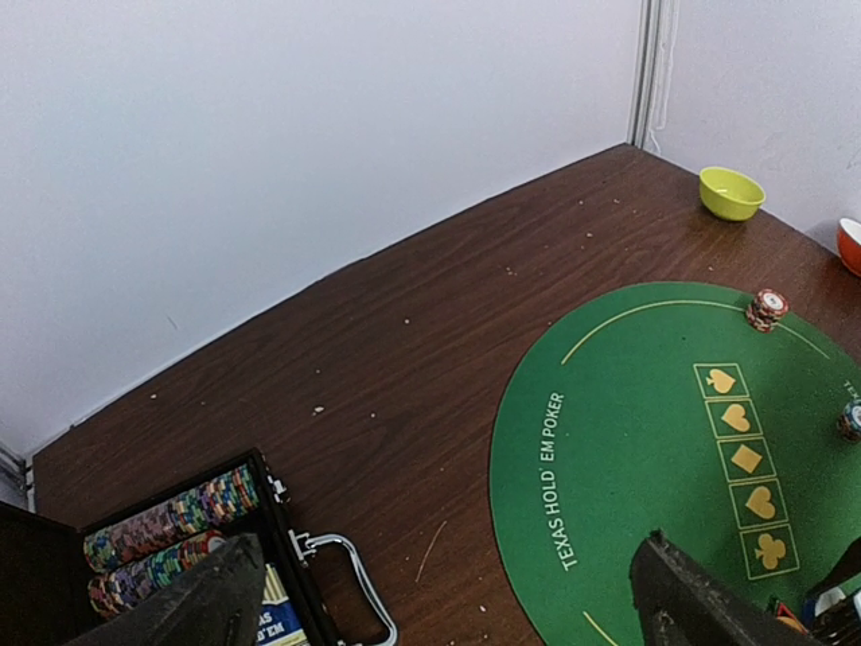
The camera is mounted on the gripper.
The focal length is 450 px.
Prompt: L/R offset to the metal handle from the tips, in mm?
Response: left 104

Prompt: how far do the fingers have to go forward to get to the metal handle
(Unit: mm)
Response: 149

